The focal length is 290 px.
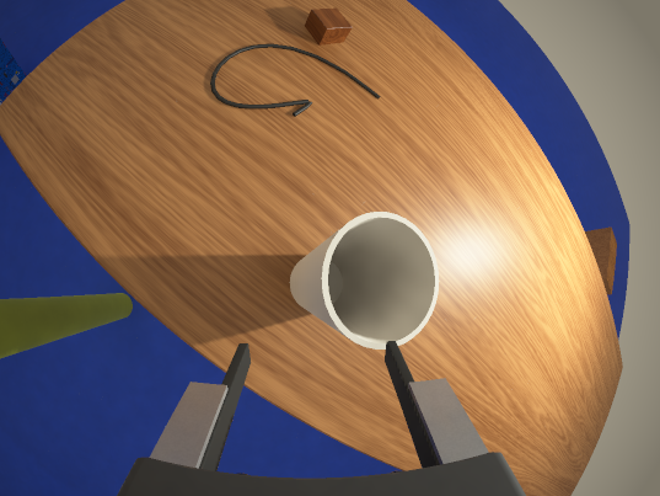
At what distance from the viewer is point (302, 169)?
249 mm

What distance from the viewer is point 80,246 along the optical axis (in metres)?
0.781

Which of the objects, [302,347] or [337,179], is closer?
[302,347]

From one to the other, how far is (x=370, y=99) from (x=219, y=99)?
0.158 metres

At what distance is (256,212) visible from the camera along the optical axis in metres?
0.229

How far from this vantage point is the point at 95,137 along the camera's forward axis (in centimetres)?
18.4

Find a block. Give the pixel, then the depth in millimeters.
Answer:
(327, 26), 249 millimeters

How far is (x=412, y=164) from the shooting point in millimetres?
294

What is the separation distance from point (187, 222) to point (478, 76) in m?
0.478

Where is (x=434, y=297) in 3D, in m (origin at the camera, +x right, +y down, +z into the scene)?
(0.057, 0.026, 0.149)

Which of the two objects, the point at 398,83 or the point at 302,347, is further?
the point at 398,83

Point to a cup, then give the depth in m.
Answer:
[370, 280], 0.207 m

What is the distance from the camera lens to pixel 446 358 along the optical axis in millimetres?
281

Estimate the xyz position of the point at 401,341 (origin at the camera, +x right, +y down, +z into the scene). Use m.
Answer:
(0.036, 0.047, 0.139)

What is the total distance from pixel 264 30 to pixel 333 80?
10.1 cm

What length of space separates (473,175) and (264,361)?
31.9cm

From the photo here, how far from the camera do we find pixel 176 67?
0.216 metres

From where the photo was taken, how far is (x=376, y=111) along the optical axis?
0.288 m

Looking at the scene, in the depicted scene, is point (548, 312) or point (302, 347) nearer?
point (302, 347)
